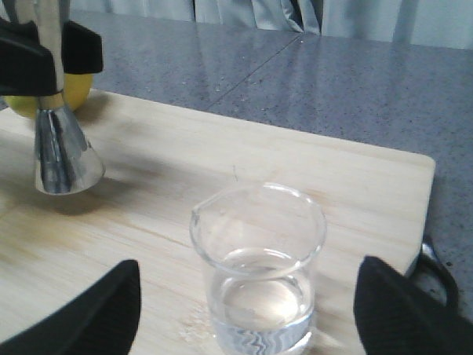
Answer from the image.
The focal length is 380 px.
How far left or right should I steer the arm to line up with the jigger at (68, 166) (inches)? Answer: Left: 4.2 inches.
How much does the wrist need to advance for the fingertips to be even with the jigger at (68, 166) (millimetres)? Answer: About 114 millimetres.
